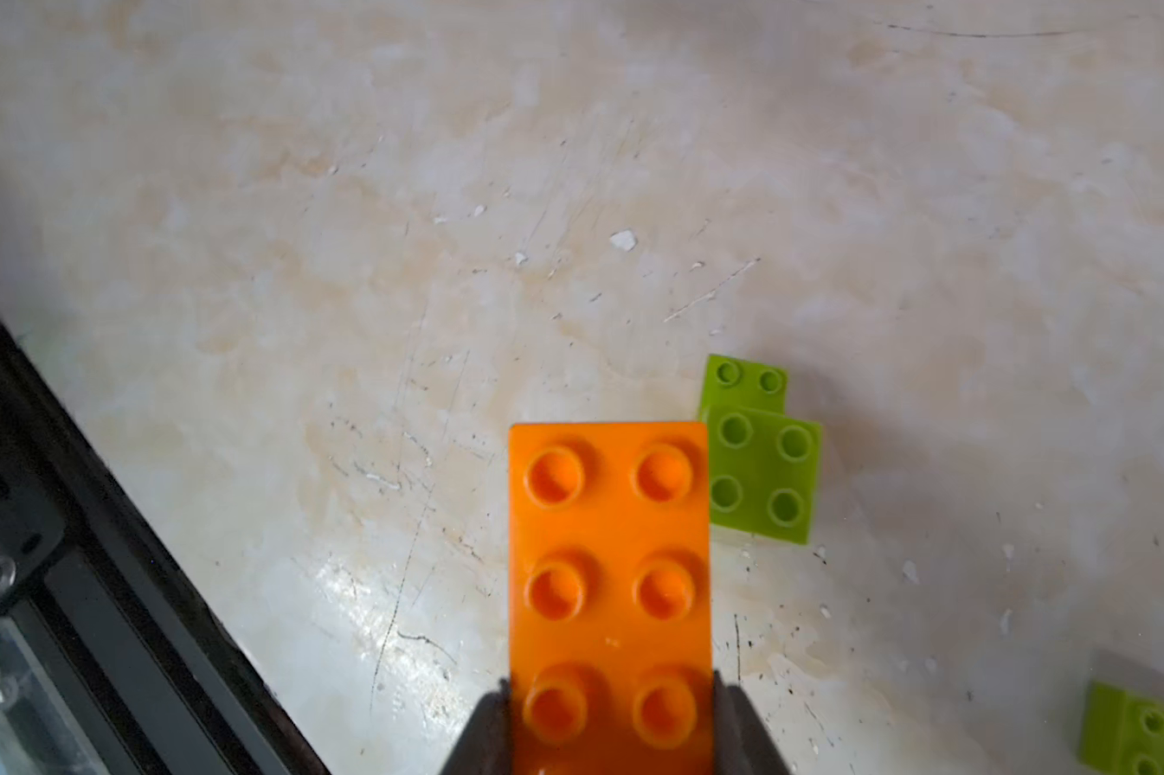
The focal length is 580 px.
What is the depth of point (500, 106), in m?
0.329
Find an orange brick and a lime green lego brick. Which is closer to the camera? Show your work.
Orange brick: pixel (611, 590), depth ~ 9.1 cm
Lime green lego brick: pixel (761, 445), depth ~ 15.8 cm
Compare the depths: 9.1 < 15.8
Answer: orange brick
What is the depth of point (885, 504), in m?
0.264
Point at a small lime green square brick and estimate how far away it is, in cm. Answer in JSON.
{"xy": [1147, 745], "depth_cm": 21.8}
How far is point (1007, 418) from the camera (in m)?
0.270
